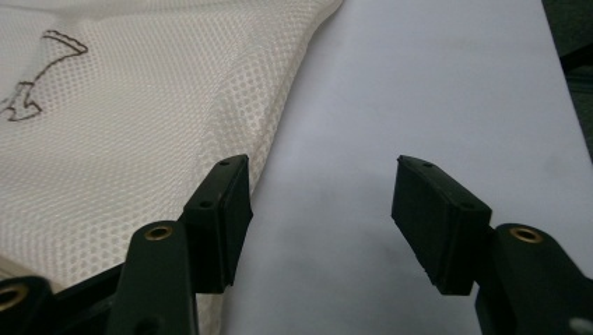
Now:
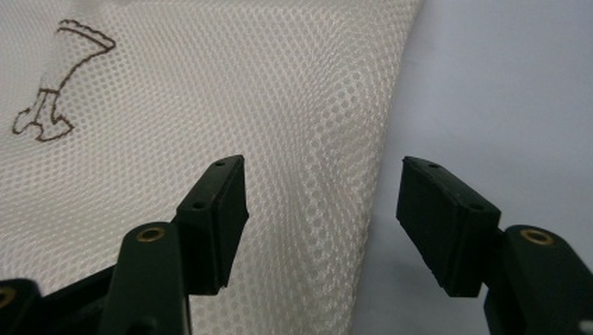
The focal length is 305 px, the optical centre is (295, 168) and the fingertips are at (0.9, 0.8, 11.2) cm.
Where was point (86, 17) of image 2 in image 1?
[65, 29]
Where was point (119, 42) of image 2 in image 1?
[91, 48]
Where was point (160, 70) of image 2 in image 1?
[121, 67]
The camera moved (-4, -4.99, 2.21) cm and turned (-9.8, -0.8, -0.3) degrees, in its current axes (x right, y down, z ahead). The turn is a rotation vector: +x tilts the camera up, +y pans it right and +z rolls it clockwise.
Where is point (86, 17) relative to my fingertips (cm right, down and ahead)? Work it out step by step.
Match in image 1: (65, 29)
Lens distortion: small
Without the rotation = (65, 29) rotated by (9.8, 0.8, 0.3) degrees = (50, -39)
Shift in y = -39 - 17 = -56 px
Pixels from centre = -39 - 168 = -207 px
Depth = (focal length × move down - pixels from centre × move ahead) / shift = (305 × (-4.99) - (-207) × 2.21) / (-56) = (-1521.95 - (-457.47)) / (-56) = -1064.48 / (-56) = 19.0 cm
Right of the camera ≈ -13.2 cm
Down from the camera ≈ -9.6 cm
From the fingertips = (right, down, depth) - fingertips = (-13.2, -9.6, 19.0) - (0.9, 0.8, 11.2) = (-14.1, -10.4, 7.8) cm
Would closing now pinch that exact spot? no
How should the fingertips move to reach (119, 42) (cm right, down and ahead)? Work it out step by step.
Match in image 1: (91, 48)
Lens distortion: small
Without the rotation = (91, 48) rotated by (9.8, 0.8, 0.3) degrees = (80, -17)
Shift in y = -17 - 42 = -59 px
Pixels from centre = -17 - 168 = -185 px
Depth = (focal length × move down - pixels from centre × move ahead) / shift = (305 × (-4.99) - (-185) × 2.21) / (-59) = (-1521.95 - (-408.85)) / (-59) = -1113.1 / (-59) = 18.9 cm
Right of the camera ≈ -11.1 cm
Down from the camera ≈ -7.9 cm
From the fingertips = (right, down, depth) - fingertips = (-11.1, -7.9, 18.9) - (0.9, 0.8, 11.2) = (-12.0, -8.7, 7.7) cm
Would closing now pinch that exact spot? no
